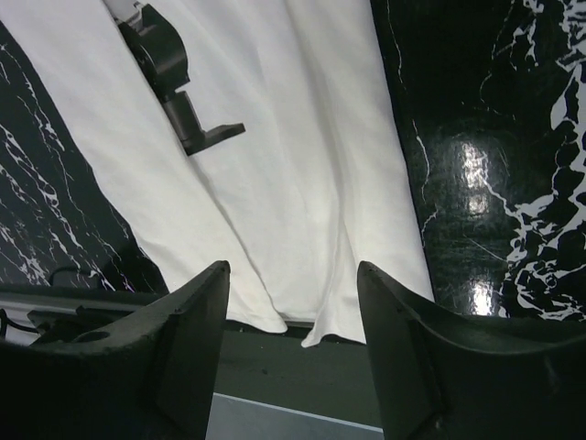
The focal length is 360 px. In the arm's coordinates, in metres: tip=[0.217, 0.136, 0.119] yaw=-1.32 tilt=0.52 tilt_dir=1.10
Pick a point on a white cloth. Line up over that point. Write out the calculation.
White cloth: pixel (302, 197)
Where the gripper would land: (358, 176)
Error right in the image ≈ -0.037 m
Error up in the image ≈ -0.018 m
Image right, in the arm's axes = (cos(yaw), sin(yaw)) = (cos(-1.32), sin(-1.32)) = (0.248, -0.969)
Image up, in the arm's axes = (-sin(yaw), cos(yaw)) = (0.969, 0.248)
Move = error right × image right + error up × image up = -0.037 × (0.248, -0.969) + (-0.018) × (0.969, 0.248) = (-0.027, 0.031) m
New position = tip + move = (0.217, 0.136) + (-0.027, 0.031) = (0.190, 0.167) m
Distance to move = √((-0.027)² + 0.031²) = 0.041 m
Lined up to begin with (within 0.02 m)? 0.041 ≥ 0.02, so no
